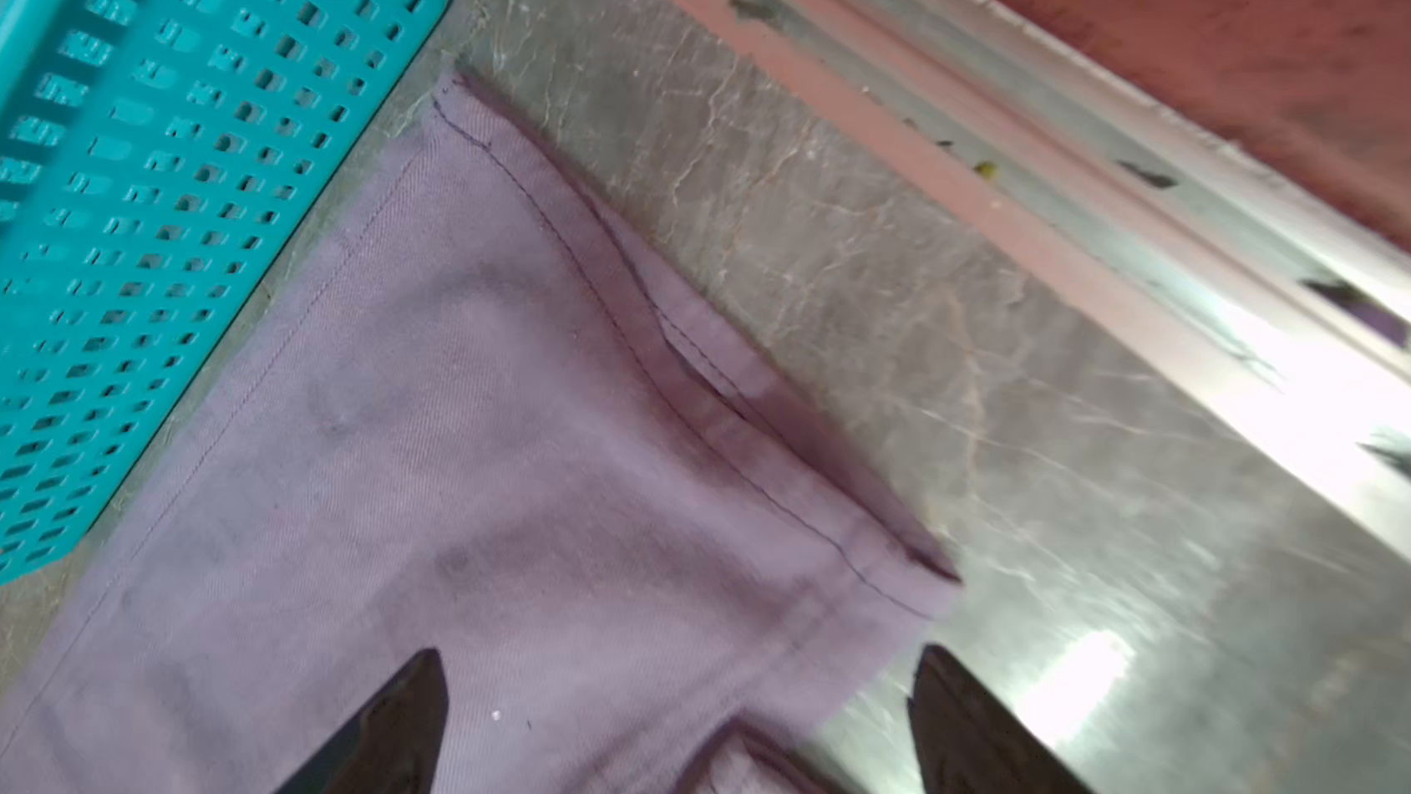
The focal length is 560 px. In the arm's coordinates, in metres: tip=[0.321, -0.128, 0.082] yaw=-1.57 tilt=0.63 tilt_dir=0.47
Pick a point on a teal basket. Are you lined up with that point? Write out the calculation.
Teal basket: at (149, 46)
Spot straight below the gripper: (742, 575)
Error right in the picture ≈ -0.122 m
Error up in the picture ≈ 0.122 m
Picture right, in the arm's axes = (cos(yaw), sin(yaw)) = (cos(-1.57), sin(-1.57)) = (0.001, -1.000)
Picture up, in the arm's axes = (-sin(yaw), cos(yaw)) = (1.000, 0.001)
Move = error right × picture right + error up × picture up = -0.122 × (0.001, -1.000) + 0.122 × (1.000, 0.001) = (0.122, 0.122) m
Target = tip + move = (0.321, -0.128) + (0.122, 0.122) = (0.443, -0.006) m
Distance to move = √(0.122² + 0.122²) = 0.173 m
Lined up (within 0.02 m)? 0.173 ≥ 0.02, so no
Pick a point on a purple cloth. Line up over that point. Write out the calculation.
Purple cloth: at (494, 460)
Spot straight below the gripper: (742, 575)
Error right in the picture ≈ -0.082 m
Error up in the picture ≈ 0.029 m
Picture right, in the arm's axes = (cos(yaw), sin(yaw)) = (cos(-1.57), sin(-1.57)) = (0.001, -1.000)
Picture up, in the arm's axes = (-sin(yaw), cos(yaw)) = (1.000, 0.001)
Move = error right × picture right + error up × picture up = -0.082 × (0.001, -1.000) + 0.029 × (1.000, 0.001) = (0.029, 0.082) m
Target = tip + move = (0.321, -0.128) + (0.029, 0.082) = (0.350, -0.046) m
Distance to move = √(0.029² + 0.082²) = 0.087 m
Lined up before the move (within 0.02 m)? 0.087 ≥ 0.02, so no
